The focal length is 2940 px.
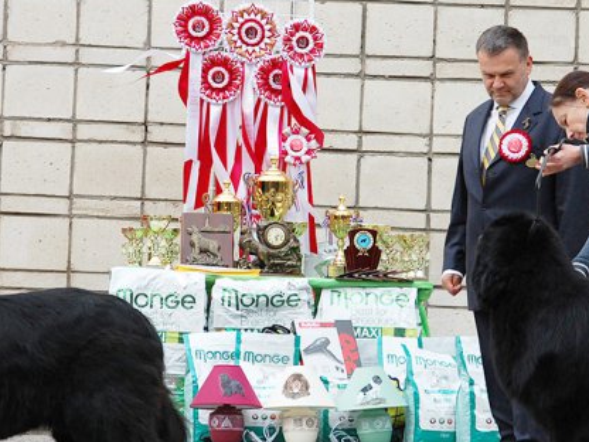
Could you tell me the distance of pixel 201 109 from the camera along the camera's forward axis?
1465cm

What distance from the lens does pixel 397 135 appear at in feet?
51.6

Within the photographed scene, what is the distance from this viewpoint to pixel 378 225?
14.1 metres

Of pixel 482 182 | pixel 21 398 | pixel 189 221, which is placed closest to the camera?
pixel 21 398

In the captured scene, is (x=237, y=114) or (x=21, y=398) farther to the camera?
(x=237, y=114)

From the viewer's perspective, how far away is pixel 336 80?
1572 centimetres

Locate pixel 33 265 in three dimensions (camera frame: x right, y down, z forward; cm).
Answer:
(-140, 24, 1572)

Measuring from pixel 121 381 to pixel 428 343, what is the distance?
421 cm

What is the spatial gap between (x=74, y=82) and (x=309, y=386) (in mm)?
3341

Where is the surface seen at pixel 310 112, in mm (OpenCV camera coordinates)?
(81, -539, 14643)

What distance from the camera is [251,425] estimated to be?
1310 cm

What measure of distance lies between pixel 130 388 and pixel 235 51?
5.31m

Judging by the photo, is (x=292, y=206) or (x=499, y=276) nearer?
(x=499, y=276)

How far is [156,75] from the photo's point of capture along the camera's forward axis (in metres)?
15.7

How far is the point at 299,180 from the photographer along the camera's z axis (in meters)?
14.7

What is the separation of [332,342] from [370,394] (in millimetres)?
400

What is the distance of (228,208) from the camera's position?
46.6 ft

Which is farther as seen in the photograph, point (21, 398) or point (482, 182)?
point (482, 182)

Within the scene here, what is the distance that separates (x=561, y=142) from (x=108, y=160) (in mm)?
5271

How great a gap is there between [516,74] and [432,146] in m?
4.33

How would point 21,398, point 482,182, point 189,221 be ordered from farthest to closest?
point 189,221 > point 482,182 > point 21,398

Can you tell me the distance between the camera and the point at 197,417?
13.2 meters

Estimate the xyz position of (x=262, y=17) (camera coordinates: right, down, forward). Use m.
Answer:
(-0.16, -1.00, 14.52)
